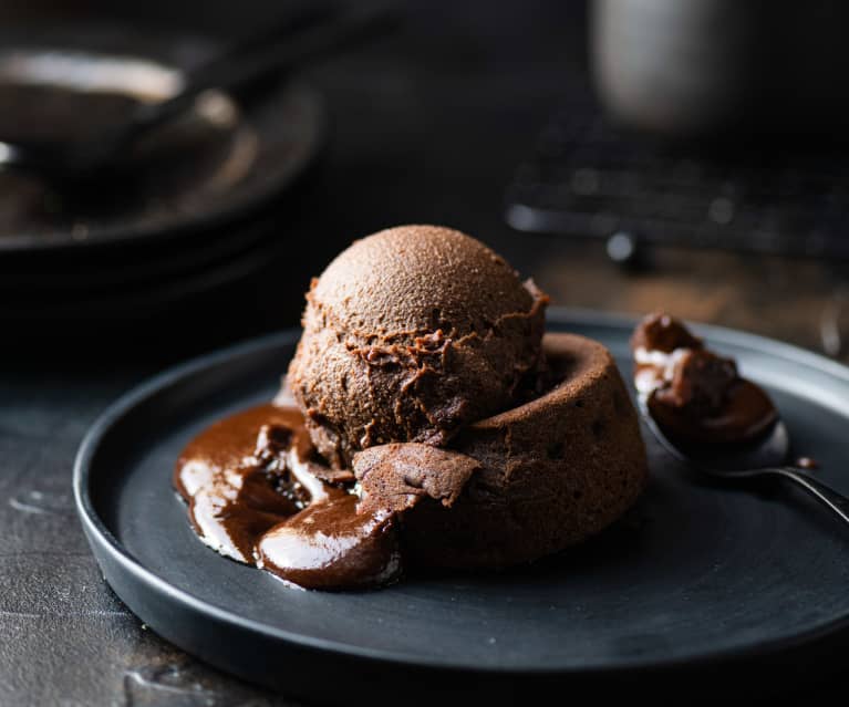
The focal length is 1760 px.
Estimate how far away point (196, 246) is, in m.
0.475
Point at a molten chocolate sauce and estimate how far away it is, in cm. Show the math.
Position in the image: (282, 503)
Endpoints: (192, 442), (391, 579)
Span in pixels = √((391 - 192)² + (579 - 442)²) = 242 px
Real span ≈ 4.9 cm
Depth = focal length · real span / span in pixels = 1760 · 4.9 / 242 = 35.6 cm
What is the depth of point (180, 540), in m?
0.354
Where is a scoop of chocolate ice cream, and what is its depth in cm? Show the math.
Position in the image: (413, 341)
Endpoints: (298, 403), (528, 281)
Span in pixels = √((528 - 298)² + (403 - 281)²) = 260 px
Real span ≈ 5.4 cm
Depth = focal length · real span / span in pixels = 1760 · 5.4 / 260 = 36.6 cm
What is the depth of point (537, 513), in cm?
34.8
